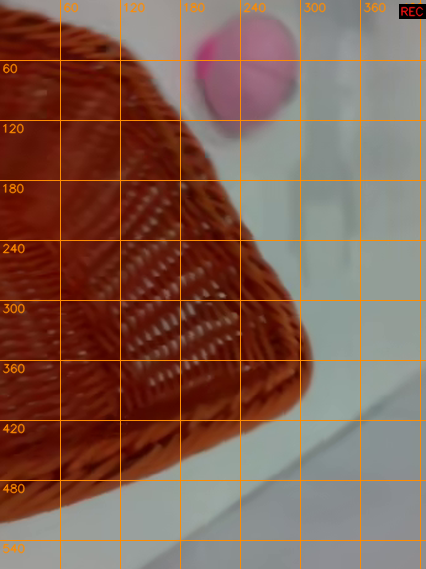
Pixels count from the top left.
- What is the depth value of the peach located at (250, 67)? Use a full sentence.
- Seen from the camera, the peach located at (250, 67) lies at a depth of 0.492 m.
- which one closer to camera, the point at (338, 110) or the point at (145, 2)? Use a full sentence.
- Of the point at (338, 110) and the point at (145, 2), the lower depth value goes to the point at (145, 2).
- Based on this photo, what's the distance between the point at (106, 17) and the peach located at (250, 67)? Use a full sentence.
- The actual distance between the point at (106, 17) and the peach located at (250, 67) is close to 0.095 m.
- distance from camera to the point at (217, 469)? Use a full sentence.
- The point at (217, 469) has a depth from the camera of 0.544 m.
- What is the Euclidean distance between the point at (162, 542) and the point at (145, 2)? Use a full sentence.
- The actual distance between the point at (162, 542) and the point at (145, 2) is close to 0.351 m.
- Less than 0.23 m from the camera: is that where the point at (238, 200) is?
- no
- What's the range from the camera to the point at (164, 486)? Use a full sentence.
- The camera's distance to the point at (164, 486) comes out to 0.503 m.
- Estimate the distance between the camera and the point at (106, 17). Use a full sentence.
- The point at (106, 17) has a depth from the camera of 0.457 m.
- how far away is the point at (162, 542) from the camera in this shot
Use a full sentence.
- In this image, the depth of the point at (162, 542) is roughly 0.502 m.
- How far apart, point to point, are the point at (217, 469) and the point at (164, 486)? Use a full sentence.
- The point at (217, 469) and the point at (164, 486) are 0.055 m apart.
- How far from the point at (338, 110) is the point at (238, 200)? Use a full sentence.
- The distance separating the point at (238, 200) and the point at (338, 110) is roughly 0.167 m.
